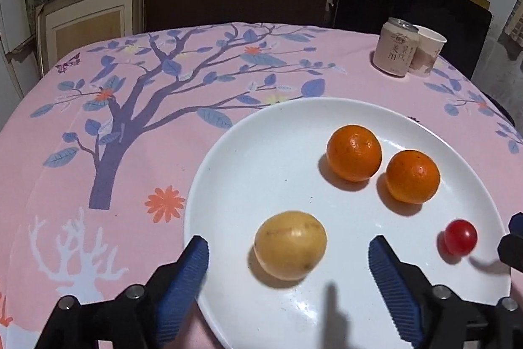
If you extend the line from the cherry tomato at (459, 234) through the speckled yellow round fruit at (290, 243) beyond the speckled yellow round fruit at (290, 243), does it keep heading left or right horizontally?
left
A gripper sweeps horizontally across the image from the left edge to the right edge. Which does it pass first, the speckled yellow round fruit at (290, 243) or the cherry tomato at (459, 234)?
the speckled yellow round fruit
